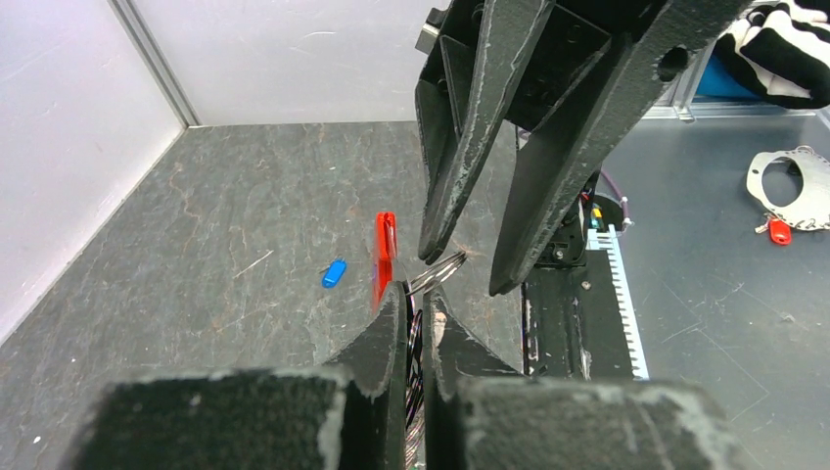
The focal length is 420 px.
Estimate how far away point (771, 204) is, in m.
0.60
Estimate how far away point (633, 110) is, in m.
0.12
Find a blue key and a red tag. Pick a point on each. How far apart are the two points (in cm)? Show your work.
Blue key: at (336, 269), depth ≈ 59.9 cm
Red tag: at (779, 229), depth ≈ 56.2 cm
Offset across the image ≈ 60.4 cm
Depth offset = 59.9 - 56.2 = 3.7 cm
Straight-line distance = √(offset across the image² + depth offset²) = √(60.4² + 3.7²) = 60.5 cm
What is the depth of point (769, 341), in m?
0.47
